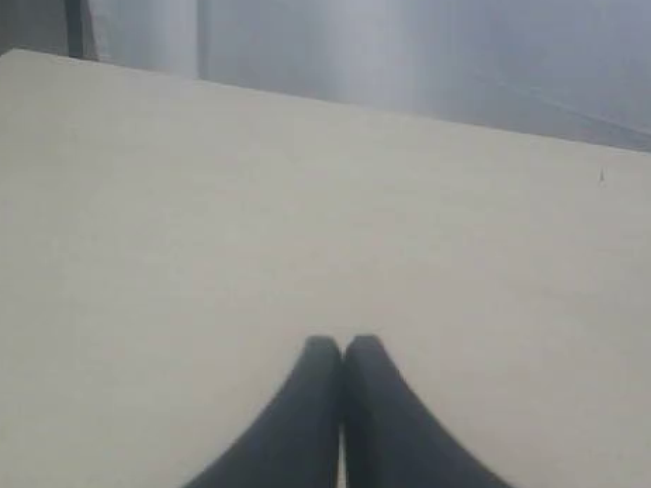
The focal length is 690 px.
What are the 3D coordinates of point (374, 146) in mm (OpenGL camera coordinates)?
(46, 90, -635)

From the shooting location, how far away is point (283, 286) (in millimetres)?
439

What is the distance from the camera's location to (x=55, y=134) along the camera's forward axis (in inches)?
22.24

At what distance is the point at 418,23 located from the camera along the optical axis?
0.902 m

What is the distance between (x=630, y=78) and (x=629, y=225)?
47.5cm

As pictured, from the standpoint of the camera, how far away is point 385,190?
56.6 centimetres

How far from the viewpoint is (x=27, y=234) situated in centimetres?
44.8

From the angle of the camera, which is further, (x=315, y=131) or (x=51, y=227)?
(x=315, y=131)

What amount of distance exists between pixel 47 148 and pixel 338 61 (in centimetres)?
47.1

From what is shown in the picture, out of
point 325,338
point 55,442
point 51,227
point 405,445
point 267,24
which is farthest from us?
point 267,24

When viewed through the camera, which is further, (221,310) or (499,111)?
(499,111)

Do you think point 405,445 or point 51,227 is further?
point 51,227

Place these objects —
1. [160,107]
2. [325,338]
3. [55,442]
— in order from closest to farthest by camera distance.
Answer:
1. [55,442]
2. [325,338]
3. [160,107]

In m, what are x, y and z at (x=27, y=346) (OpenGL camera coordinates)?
(-0.153, -0.053, -0.367)

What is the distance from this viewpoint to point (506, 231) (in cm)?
54.0

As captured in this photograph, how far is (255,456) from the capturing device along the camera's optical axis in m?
0.078

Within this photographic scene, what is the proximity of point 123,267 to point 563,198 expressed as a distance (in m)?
0.377

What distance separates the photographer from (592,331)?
0.445 metres

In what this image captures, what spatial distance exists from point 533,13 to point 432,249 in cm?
55.1

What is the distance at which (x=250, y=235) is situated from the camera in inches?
19.00

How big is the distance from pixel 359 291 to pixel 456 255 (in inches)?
3.67

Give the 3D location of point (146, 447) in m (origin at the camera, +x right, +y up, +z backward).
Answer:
(-0.081, -0.093, -0.325)

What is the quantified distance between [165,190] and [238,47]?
17.88 inches
